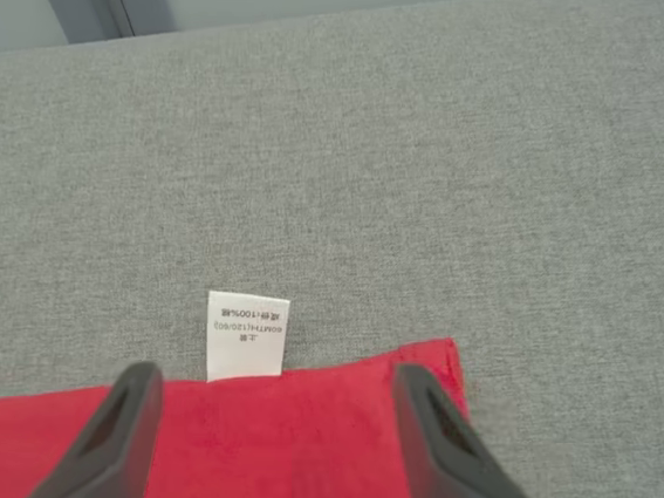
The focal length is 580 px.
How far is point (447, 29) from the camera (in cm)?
26.5
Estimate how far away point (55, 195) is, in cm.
23.8
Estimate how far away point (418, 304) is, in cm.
20.8
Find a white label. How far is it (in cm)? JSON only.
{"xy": [247, 335], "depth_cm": 19.4}
